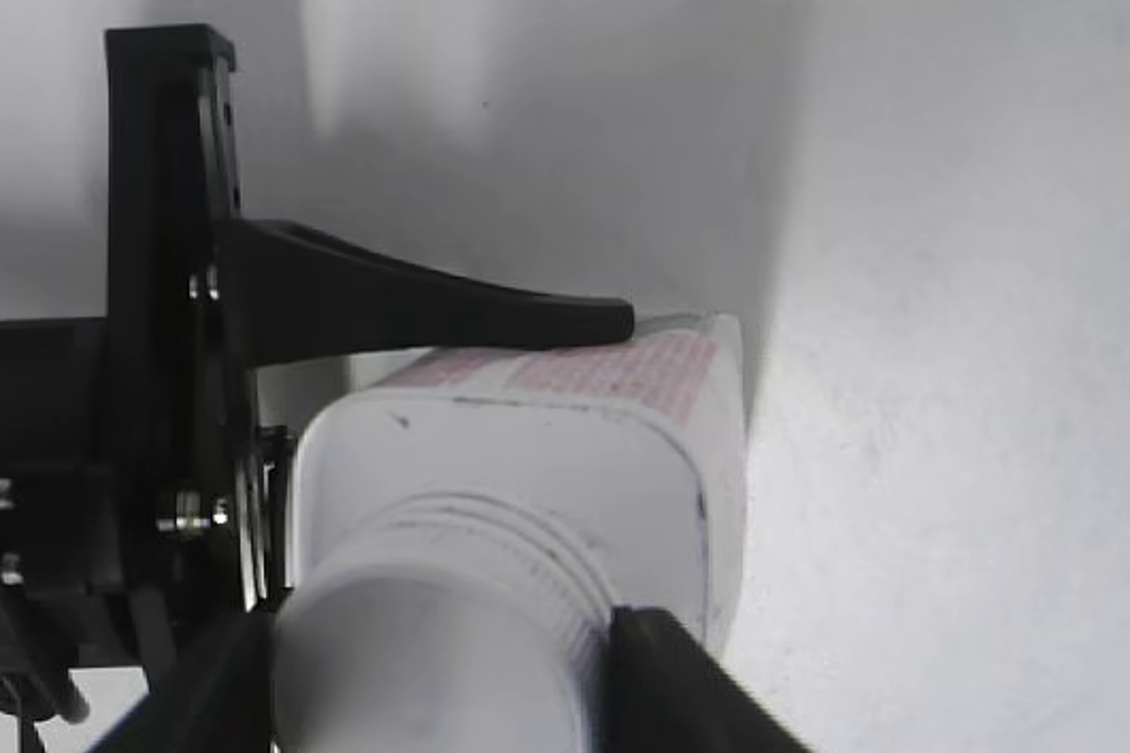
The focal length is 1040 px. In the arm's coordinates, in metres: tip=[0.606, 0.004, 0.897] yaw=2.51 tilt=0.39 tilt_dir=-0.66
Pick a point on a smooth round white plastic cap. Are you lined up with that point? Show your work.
Smooth round white plastic cap: pixel (433, 726)
Where the gripper would land: (443, 690)
Gap right in the image: about 0.001 m
Gap up in the image: about -0.001 m
Image right, in the arm's axes = (cos(yaw), sin(yaw)) = (cos(2.51), sin(2.51)) = (-0.807, 0.590)
Image up, in the arm's axes = (-sin(yaw), cos(yaw)) = (-0.590, -0.807)
Move = gap right * image right + gap up * image up = 0.001 * (-0.807, 0.590) + (-0.001) * (-0.590, -0.807) = (0.000, 0.001) m
Target = tip + move = (0.606, 0.004) + (0.000, 0.001) = (0.606, 0.005) m
Length of the move = sqrt(0.000^2 + 0.001^2) = 0.001 m
Lined up (within 0.02 m)? 0.001 < 0.02, so yes
